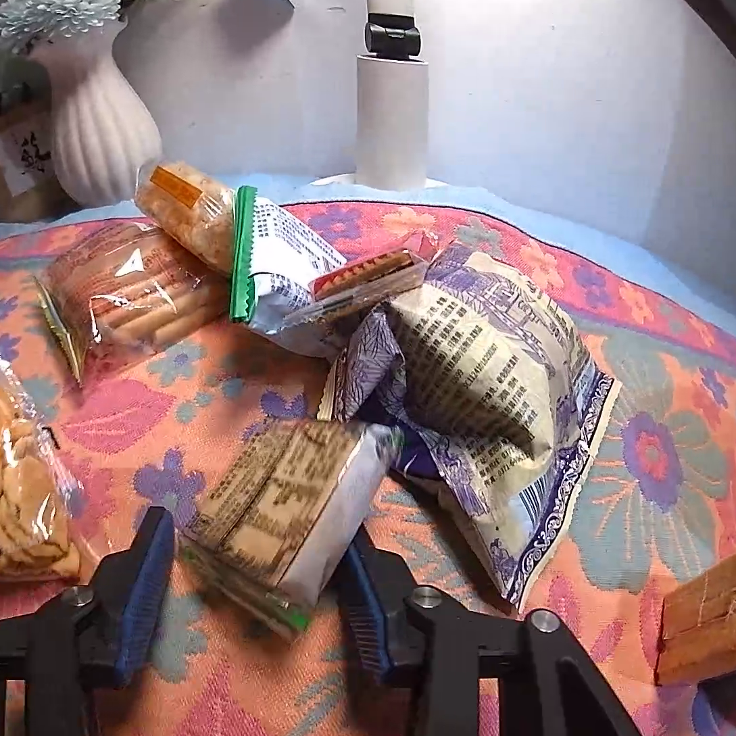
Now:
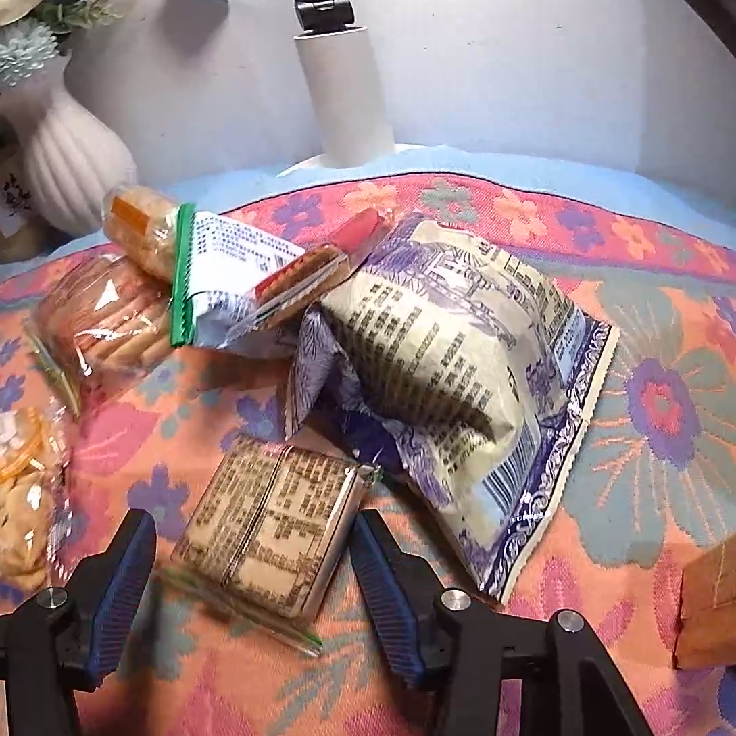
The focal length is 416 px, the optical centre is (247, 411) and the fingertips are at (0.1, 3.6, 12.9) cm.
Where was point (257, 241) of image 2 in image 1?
[309, 239]
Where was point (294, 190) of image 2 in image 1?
[333, 200]
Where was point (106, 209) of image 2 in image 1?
[142, 180]
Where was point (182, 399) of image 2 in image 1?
[202, 385]
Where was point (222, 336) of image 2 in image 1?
[277, 321]
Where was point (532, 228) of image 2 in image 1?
[550, 279]
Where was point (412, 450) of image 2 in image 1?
[449, 460]
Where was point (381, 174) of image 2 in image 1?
[420, 202]
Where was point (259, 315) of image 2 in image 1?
[326, 306]
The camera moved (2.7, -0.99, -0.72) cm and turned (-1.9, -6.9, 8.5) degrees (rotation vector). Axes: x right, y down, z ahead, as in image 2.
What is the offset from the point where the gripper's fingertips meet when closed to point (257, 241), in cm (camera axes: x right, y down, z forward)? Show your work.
Match in image 1: (309, 239)
Lens distortion: small
Corrected for the turn = (309, 239) rotated by (1.9, 6.9, -8.5) degrees = (334, 207)
Parallax in x = 334 - 257 = 77 px
Pixels from centre = 334 - 247 = 87 px
Depth = (focal length * move right - pixels from centre * move ahead) / parallax = (416 * 2.7 - 87 * (-0.72)) / 77 = (1123.2 - (-62.64)) / 77 = 1185.84 / 77 = 15.4 cm
Right of the camera ≈ 0.4 cm
Down from the camera ≈ -6.6 cm
Offset = (right, down, depth) - fingertips = (0.4, -6.6, 15.4) - (0.1, 3.6, 12.9) = (0.3, -10.2, 2.5) cm
If I closed now, would that point be between the fingertips? no
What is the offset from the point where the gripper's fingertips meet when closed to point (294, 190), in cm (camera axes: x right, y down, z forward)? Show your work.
Match in image 1: (333, 200)
Lens distortion: large, but it mostly cancels out here
Corrected for the turn = (333, 200) rotated by (1.9, 6.9, -8.5) degrees = (353, 161)
Parallax in x = 353 - 294 = 59 px
Pixels from centre = 353 - 247 = 106 px
Depth = (focal length * move right - pixels from centre * move ahead) / parallax = (416 * 2.7 - 106 * (-0.72)) / 59 = (1123.2 - (-76.32)) / 59 = 1199.52 / 59 = 20.3 cm
Right of the camera ≈ 2.6 cm
Down from the camera ≈ -12.1 cm
Offset = (right, down, depth) - fingertips = (2.6, -12.1, 20.3) - (0.1, 3.6, 12.9) = (2.5, -15.7, 7.4) cm
If I closed now, would that point be between the fingertips? no
